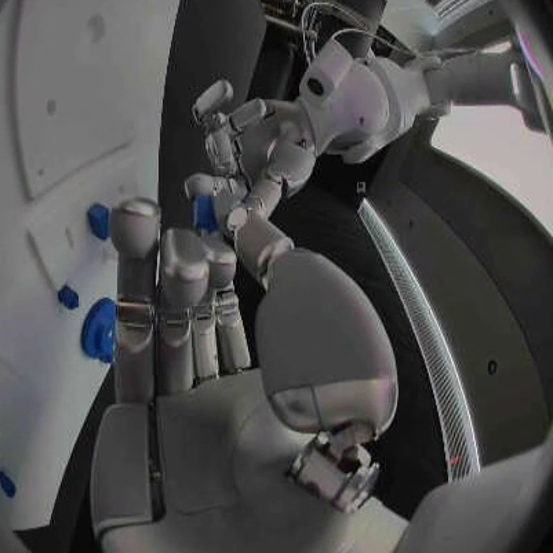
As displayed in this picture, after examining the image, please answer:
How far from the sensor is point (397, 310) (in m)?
1.700

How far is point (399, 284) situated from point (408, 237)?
17.51 inches

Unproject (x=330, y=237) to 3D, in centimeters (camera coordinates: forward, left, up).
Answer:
(193.6, -57.4, 32.1)

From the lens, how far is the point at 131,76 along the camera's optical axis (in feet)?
0.275

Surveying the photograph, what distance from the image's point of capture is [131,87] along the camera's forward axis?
9.0 cm

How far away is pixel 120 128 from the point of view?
0.102 meters

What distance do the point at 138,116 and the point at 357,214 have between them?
337.7 centimetres

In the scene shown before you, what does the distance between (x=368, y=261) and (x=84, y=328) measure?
2.320 metres

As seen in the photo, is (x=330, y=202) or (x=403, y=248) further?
(x=330, y=202)

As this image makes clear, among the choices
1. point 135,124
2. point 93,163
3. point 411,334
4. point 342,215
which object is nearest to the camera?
point 93,163

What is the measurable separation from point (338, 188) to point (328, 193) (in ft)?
0.634

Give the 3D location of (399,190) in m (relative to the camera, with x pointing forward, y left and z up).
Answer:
(2.084, -1.634, 0.854)

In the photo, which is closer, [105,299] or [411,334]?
[105,299]

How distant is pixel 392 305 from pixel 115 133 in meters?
2.104

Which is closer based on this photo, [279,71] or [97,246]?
[97,246]

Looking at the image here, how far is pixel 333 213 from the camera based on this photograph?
2.449m

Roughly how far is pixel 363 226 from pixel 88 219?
3098 mm

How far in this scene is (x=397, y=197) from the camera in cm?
211.1

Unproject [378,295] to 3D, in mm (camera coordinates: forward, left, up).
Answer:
(1687, -993, -157)

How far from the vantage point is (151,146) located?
6.12 inches

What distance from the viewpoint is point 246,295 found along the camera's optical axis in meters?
1.014

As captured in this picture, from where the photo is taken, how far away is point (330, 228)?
2.088m

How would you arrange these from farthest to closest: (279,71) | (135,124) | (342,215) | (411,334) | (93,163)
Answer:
(342,215)
(411,334)
(279,71)
(135,124)
(93,163)
